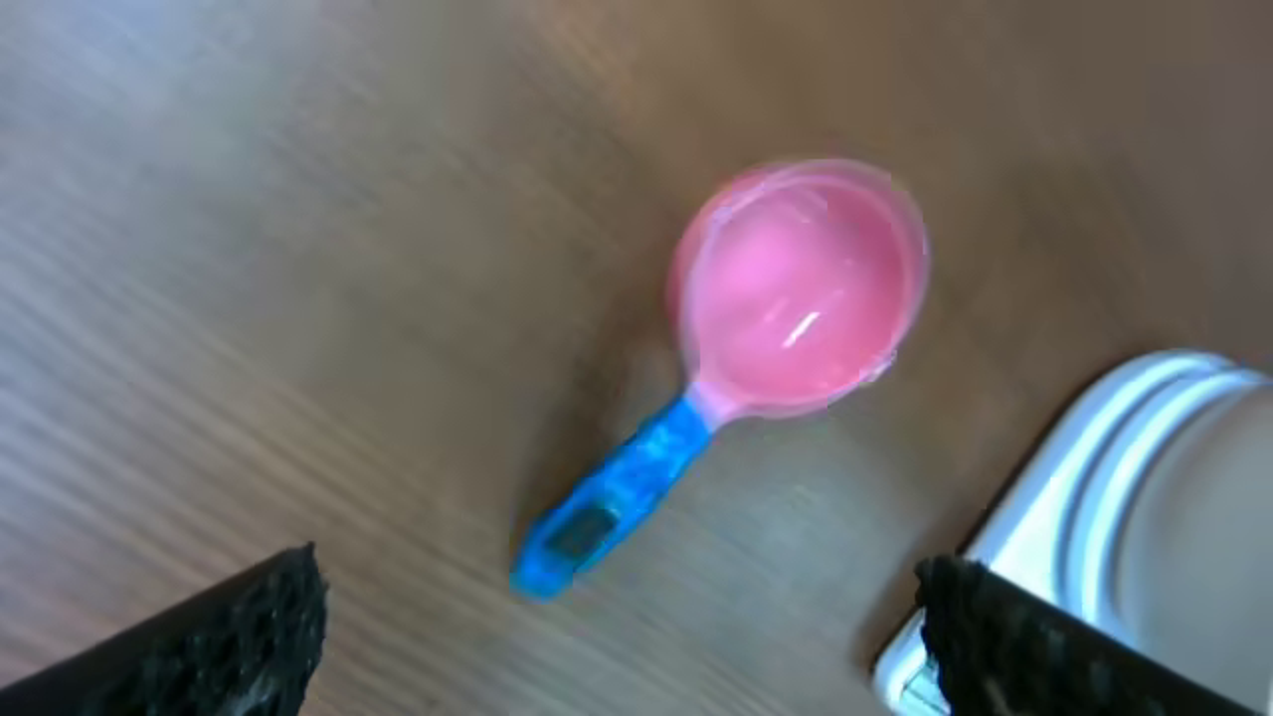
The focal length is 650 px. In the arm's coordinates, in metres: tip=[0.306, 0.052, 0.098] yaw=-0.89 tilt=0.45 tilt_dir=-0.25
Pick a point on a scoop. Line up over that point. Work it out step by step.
Scoop: at (798, 281)
Spot straight below the gripper: (501, 404)
Error right in the image ≈ 0.099 m
Error up in the image ≈ 0.036 m
Image right, in the arm's axes = (cos(yaw), sin(yaw)) = (cos(-0.89), sin(-0.89)) = (0.629, -0.777)
Image up, in the arm's axes = (-sin(yaw), cos(yaw)) = (0.777, 0.629)
Move = error right · image right + error up · image up = 0.099 · (0.629, -0.777) + 0.036 · (0.777, 0.629) = (0.090, -0.054) m
Target = tip + move = (0.306, 0.052) + (0.090, -0.054) = (0.396, -0.002) m
Length of the move = √(0.090² + (-0.054)²) = 0.105 m
Lined up to begin with (within 0.02 m)? 0.105 ≥ 0.02, so no
